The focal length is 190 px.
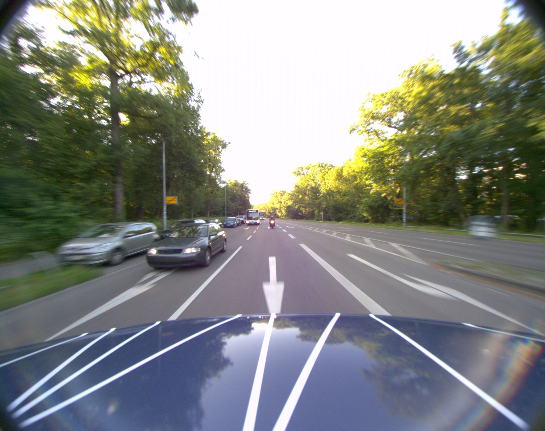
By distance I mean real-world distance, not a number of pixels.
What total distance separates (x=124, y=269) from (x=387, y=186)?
102 feet

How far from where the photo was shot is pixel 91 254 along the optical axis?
242 inches

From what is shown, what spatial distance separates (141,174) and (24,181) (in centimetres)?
935

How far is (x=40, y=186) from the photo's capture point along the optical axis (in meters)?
10.1

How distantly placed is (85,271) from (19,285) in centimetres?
119

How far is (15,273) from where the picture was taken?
614 centimetres

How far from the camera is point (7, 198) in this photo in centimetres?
821

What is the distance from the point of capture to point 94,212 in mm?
12971

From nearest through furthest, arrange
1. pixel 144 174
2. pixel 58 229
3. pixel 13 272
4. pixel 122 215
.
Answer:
pixel 13 272 < pixel 58 229 < pixel 122 215 < pixel 144 174

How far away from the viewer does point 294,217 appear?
2950 inches

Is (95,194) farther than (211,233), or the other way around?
(95,194)

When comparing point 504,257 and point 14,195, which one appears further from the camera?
point 14,195

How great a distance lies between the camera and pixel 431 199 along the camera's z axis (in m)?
23.7

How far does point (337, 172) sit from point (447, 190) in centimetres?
3069

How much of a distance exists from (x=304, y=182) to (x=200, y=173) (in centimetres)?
5179

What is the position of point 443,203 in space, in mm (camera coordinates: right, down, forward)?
(18125, -1483, 20407)

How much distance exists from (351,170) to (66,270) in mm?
43662

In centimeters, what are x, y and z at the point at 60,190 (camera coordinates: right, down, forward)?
(-1311, -169, 1175)

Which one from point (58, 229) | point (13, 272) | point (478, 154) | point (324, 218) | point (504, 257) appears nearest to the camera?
point (13, 272)

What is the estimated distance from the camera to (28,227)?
8114 mm

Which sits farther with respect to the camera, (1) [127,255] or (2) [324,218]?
(2) [324,218]

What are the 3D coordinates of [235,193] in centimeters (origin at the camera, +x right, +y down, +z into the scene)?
(-1168, -726, 5812)

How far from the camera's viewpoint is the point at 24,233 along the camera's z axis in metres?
7.70
